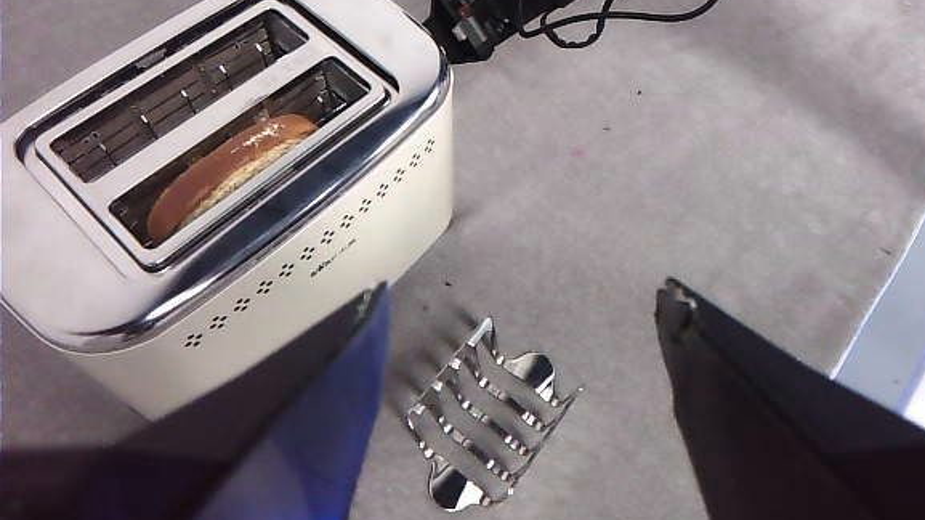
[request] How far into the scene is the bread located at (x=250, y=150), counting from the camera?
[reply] Roughly 15.3 inches.
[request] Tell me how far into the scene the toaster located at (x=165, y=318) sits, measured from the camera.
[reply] I'd estimate 13.2 inches.
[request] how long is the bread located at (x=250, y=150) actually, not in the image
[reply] About 3.8 inches.
